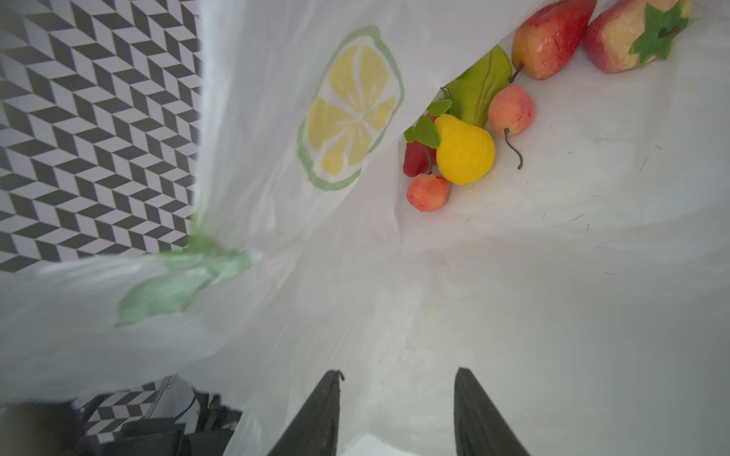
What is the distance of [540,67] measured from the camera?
0.246 meters

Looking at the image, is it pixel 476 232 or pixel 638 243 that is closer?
pixel 638 243

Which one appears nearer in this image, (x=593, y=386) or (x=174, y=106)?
(x=593, y=386)

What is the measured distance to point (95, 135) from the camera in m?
0.375

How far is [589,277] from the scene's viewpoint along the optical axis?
182 millimetres

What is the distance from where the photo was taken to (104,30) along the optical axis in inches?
13.92

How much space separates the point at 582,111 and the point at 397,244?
0.202m

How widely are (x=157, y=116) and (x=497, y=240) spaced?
1.743 ft

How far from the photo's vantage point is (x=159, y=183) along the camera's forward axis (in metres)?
0.438

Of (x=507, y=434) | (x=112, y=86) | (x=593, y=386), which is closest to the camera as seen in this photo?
(x=507, y=434)

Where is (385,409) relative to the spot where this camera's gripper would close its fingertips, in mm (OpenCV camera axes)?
(7, 99, 137)

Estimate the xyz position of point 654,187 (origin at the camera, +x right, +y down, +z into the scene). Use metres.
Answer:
(0.192, -0.030, 0.178)

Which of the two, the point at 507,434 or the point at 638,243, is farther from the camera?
the point at 638,243

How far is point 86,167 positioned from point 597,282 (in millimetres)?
632

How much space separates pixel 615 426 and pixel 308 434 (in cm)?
19.2

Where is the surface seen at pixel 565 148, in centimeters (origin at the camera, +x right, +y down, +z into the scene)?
(16.1, -6.9, 22.1)

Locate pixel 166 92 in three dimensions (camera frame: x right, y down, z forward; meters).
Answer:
(-0.343, -0.211, 0.411)

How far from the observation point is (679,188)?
0.170 m

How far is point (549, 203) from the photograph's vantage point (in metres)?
0.214

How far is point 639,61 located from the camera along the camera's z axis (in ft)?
0.676

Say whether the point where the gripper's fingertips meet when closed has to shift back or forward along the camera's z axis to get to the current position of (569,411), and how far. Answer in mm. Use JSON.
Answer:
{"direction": "forward", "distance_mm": 71}

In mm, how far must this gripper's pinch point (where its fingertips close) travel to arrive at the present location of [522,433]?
150

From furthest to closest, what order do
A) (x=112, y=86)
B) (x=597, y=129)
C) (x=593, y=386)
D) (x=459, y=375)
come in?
1. (x=112, y=86)
2. (x=597, y=129)
3. (x=593, y=386)
4. (x=459, y=375)

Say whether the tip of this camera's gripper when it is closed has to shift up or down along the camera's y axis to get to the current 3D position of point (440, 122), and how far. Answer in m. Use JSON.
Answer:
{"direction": "up", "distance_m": 0.150}

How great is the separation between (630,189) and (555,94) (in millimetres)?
110

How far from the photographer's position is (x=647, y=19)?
19.7 cm

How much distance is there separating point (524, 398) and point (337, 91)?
0.215 metres
